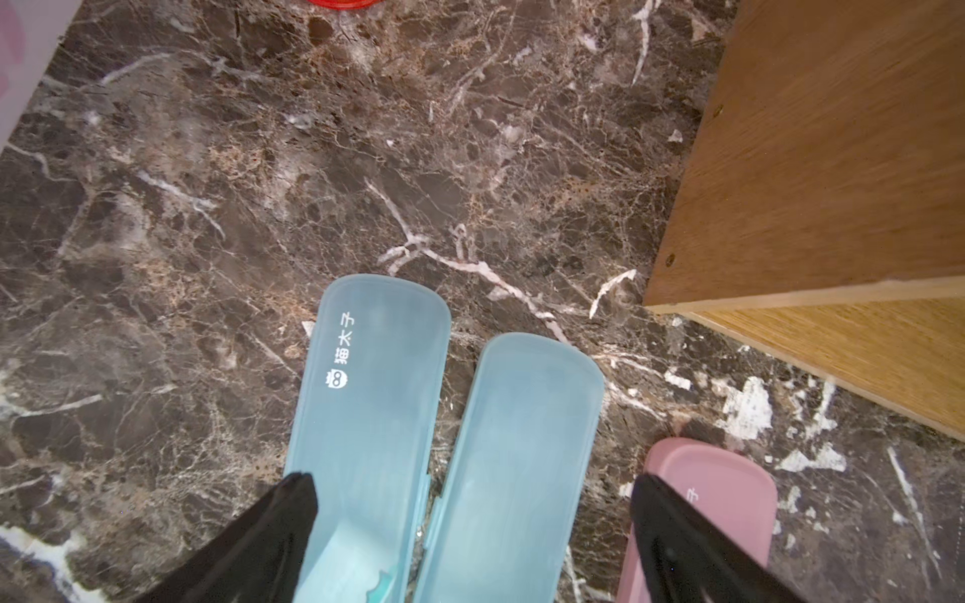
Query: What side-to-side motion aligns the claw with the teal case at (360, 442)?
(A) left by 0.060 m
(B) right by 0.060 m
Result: A
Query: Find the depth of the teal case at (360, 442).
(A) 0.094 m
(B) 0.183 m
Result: B
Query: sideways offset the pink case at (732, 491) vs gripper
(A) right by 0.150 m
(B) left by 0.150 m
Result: A
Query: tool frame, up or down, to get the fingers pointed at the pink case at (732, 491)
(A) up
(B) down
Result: B
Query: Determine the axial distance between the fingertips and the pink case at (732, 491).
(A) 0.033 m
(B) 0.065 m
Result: B
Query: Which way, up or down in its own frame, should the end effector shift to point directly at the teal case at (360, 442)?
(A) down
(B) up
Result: A
